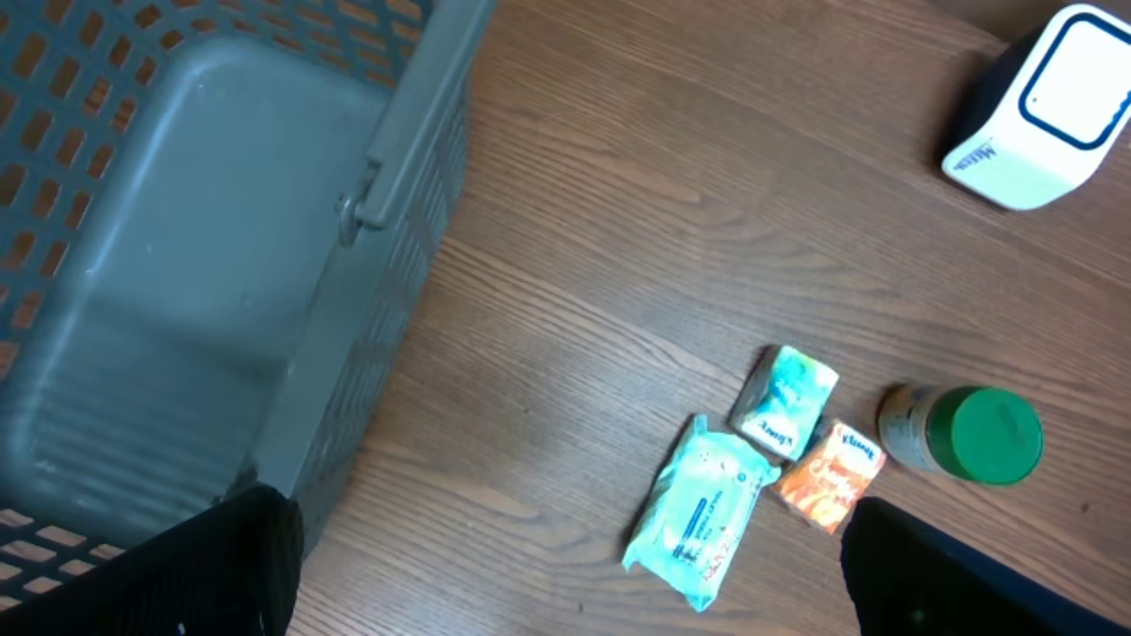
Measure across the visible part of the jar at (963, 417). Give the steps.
True size ≈ 6.2 cm
Endpoints: (952, 473), (970, 385)
Size in pixels = sqrt((970 - 952)^2 + (473 - 385)^2) = 90 px
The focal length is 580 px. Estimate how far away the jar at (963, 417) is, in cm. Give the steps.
Depth = focal length * true size / size in pixels = 580 * 6.2 / 90 = 40.0 cm
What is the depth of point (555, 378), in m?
0.446
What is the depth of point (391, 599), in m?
0.423
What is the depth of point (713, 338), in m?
0.459
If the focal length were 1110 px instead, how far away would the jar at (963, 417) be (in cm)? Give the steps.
Depth = focal length * true size / size in pixels = 1110 * 6.2 / 90 = 76.5 cm
